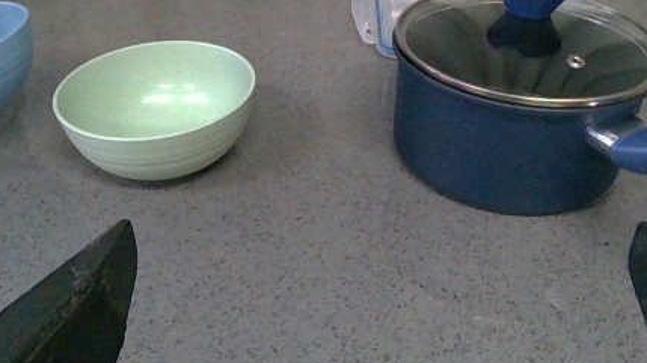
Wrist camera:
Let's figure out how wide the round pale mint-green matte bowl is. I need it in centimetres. 12.4 cm
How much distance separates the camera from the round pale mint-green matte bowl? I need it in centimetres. 46.2 cm
